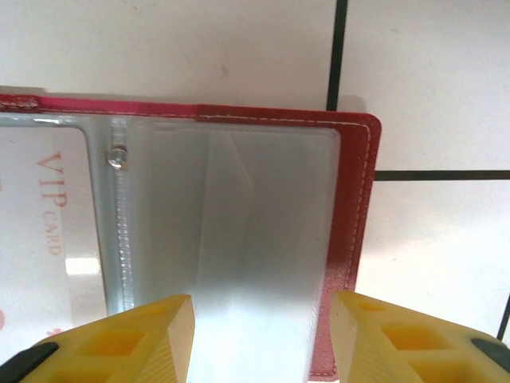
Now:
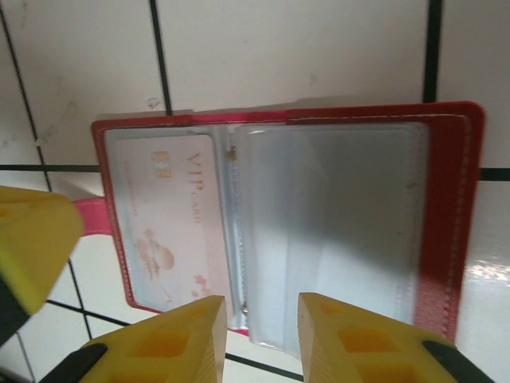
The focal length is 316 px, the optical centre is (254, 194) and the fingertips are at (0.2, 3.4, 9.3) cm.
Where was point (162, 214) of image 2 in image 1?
out of view
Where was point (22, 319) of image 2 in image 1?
out of view
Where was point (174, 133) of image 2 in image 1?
[12, 122]
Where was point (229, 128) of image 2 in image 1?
[111, 120]
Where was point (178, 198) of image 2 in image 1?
[17, 220]
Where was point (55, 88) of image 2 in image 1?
out of view
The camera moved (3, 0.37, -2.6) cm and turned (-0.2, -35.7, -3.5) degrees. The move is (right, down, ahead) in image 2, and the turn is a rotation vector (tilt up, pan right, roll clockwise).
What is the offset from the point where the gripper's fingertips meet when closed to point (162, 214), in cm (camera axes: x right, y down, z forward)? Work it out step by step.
Same point in image 1: out of view, so can't triangulate
Depth ≈ 14.5 cm
Right of the camera = (x - centre x) * depth / focal length = (162 - 254) * 14.5 / 316 = -4.2 cm
Down from the camera = (y - centre y) * depth / focal length = (214 - 194) * 14.5 / 316 = 0.9 cm
From the fingertips = (right, down, depth) - fingertips = (-4.2, 0.9, 14.5) - (0.2, 3.4, 9.3) = (-4.4, -2.5, 5.2) cm
Between the fingers? no
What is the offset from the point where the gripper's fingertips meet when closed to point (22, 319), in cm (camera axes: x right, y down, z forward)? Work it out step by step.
Same point in image 1: out of view, so can't triangulate
Depth ≈ 10.4 cm
Right of the camera = (x - centre x) * depth / focal length = (22 - 254) * 10.4 / 316 = -7.6 cm
Down from the camera = (y - centre y) * depth / focal length = (319 - 194) * 10.4 / 316 = 4.1 cm
From the fingertips = (right, down, depth) - fingertips = (-7.6, 4.1, 10.4) - (0.2, 3.4, 9.3) = (-7.8, 0.7, 1.1) cm
Between the fingers? no
